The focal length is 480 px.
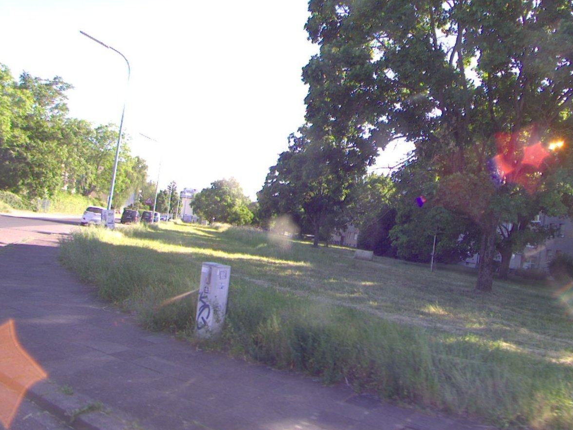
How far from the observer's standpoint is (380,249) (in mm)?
52399

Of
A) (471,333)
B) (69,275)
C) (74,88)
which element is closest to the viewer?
(471,333)

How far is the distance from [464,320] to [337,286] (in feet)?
13.9

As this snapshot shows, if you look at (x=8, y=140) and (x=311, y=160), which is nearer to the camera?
(x=311, y=160)

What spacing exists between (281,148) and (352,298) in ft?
117

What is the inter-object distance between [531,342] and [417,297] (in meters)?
4.99

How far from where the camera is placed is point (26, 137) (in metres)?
49.2

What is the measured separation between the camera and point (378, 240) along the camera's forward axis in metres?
52.6

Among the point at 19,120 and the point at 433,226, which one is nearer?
the point at 433,226

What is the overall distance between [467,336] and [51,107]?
53.4 metres

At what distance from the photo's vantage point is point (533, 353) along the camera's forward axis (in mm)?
6484

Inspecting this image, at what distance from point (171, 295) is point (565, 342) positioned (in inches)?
264

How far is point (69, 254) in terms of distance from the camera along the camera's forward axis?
1270 cm

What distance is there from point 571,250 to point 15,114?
5509cm

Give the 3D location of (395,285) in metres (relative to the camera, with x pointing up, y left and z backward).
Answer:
(-2.24, -3.63, -15.55)

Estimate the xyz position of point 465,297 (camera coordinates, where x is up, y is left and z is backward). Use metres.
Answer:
(-2.47, -5.60, -14.40)

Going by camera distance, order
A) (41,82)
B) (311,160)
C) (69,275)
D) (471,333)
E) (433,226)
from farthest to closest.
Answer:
(41,82), (311,160), (433,226), (69,275), (471,333)

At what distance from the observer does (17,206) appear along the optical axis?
49942 millimetres

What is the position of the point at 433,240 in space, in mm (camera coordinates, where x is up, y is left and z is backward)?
(-1925, -11644, -36901)

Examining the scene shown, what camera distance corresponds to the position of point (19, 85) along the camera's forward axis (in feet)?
166

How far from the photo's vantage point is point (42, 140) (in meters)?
50.5

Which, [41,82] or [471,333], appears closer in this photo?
[471,333]

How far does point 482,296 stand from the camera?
53.0 feet
